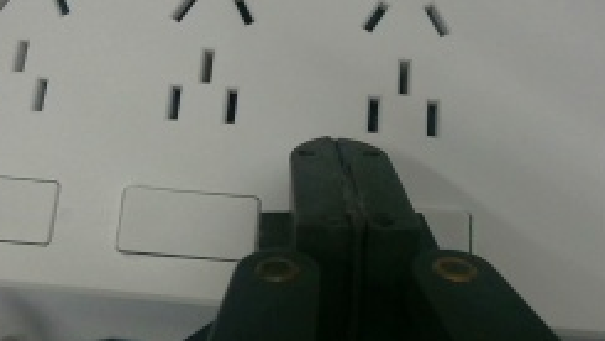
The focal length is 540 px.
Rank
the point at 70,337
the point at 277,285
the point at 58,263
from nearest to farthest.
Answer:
the point at 277,285, the point at 58,263, the point at 70,337

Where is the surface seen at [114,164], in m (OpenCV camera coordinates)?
(-0.041, -0.001, 0.117)

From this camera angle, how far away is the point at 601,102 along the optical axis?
0.12 m

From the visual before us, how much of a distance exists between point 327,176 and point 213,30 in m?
0.05

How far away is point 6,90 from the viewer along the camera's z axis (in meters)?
0.12

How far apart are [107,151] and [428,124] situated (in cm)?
7.1

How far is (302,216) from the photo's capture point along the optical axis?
7.9 cm

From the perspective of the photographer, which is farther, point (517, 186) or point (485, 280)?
point (517, 186)

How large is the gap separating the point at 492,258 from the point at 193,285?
0.203 feet

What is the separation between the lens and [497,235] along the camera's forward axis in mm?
112

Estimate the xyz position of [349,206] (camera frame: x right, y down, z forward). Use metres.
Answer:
(0.007, 0.005, 0.082)

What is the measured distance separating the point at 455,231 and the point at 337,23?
53 mm

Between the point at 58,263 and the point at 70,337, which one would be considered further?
the point at 70,337

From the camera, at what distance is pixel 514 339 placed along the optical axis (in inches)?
2.37

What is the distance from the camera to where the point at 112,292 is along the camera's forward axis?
113mm

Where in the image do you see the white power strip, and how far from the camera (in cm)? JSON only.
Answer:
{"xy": [285, 80], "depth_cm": 12.0}

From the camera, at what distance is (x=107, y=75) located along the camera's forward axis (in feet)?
0.40

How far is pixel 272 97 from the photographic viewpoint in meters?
0.12
